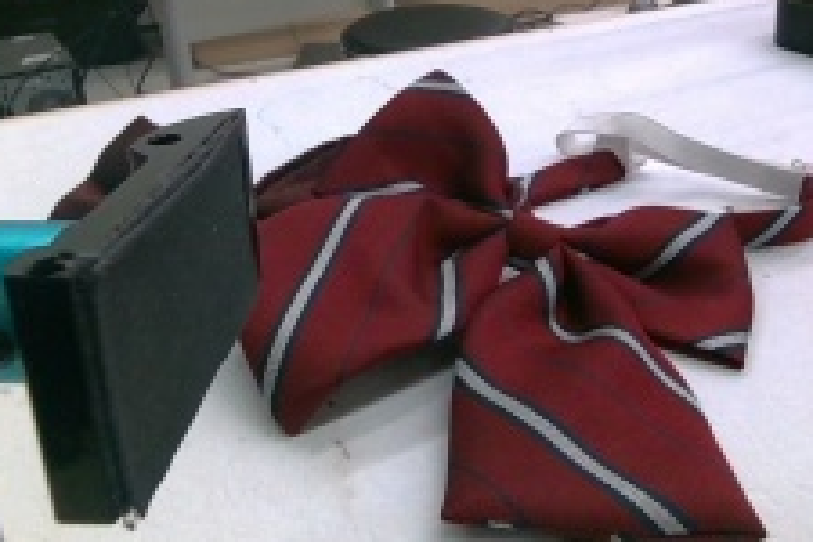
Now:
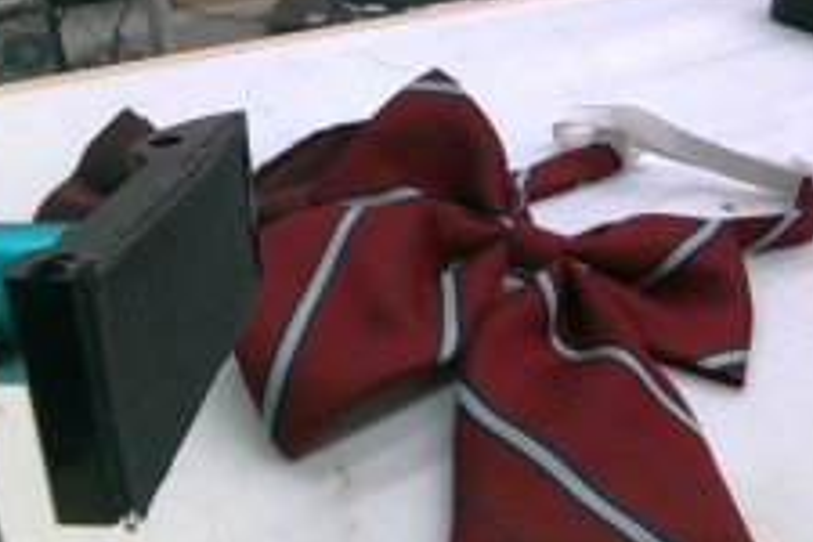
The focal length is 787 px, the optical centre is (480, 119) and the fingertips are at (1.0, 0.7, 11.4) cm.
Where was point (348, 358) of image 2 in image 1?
[347, 335]
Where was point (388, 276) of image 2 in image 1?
[388, 260]
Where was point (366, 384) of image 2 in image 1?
[364, 359]
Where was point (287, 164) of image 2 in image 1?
[293, 172]
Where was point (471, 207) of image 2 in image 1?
[472, 200]
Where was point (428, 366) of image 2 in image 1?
[426, 342]
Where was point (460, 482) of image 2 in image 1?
[456, 450]
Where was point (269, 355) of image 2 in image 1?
[269, 334]
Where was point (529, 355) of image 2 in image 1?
[527, 335]
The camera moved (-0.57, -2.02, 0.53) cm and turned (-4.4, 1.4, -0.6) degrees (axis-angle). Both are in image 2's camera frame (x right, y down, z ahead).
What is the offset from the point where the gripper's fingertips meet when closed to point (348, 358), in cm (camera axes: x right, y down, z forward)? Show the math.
In image 1: (347, 335)
Lens distortion: small
With the camera's turn undone = (347, 335) rotated by (4.4, -1.4, 0.6) degrees = (328, 271)
Shift in y = 271 - 358 = -87 px
Pixels from centre = 271 - 119 = 152 px
Depth = (focal length * move down - pixels from centre * move ahead) / shift = (787 * (-2.02) - 152 * 0.53) / (-87) = (-1589.74 - 80.56) / (-87) = -1670.3 / (-87) = 19.2 cm
Right of the camera = (x - centre x) * depth / focal length = (348 - 480) * 19.2 / 787 = -3.2 cm
Down from the camera = (y - centre y) * depth / focal length = (358 - 119) * 19.2 / 787 = 5.8 cm
From the fingertips = (right, down, depth) - fingertips = (-3.2, 5.8, 19.2) - (1.0, 0.7, 11.4) = (-4.2, 5.1, 7.8) cm
Would closing now pinch that exact spot? no
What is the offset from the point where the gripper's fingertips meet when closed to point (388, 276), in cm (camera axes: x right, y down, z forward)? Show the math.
In image 1: (388, 260)
Lens distortion: small
With the camera's turn undone = (388, 260) rotated by (4.4, -1.4, 0.6) degrees = (368, 198)
Shift in y = 198 - 276 = -78 px
Pixels from centre = 198 - 119 = 79 px
Depth = (focal length * move down - pixels from centre * move ahead) / shift = (787 * (-2.02) - 79 * 0.53) / (-78) = (-1589.74 - 41.87) / (-78) = -1631.61 / (-78) = 20.9 cm
Right of the camera = (x - centre x) * depth / focal length = (388 - 480) * 20.9 / 787 = -2.4 cm
Down from the camera = (y - centre y) * depth / focal length = (276 - 119) * 20.9 / 787 = 4.2 cm
From the fingertips = (right, down, depth) - fingertips = (-2.4, 4.2, 20.9) - (1.0, 0.7, 11.4) = (-3.4, 3.5, 9.5) cm
Would closing now pinch that exact spot? no
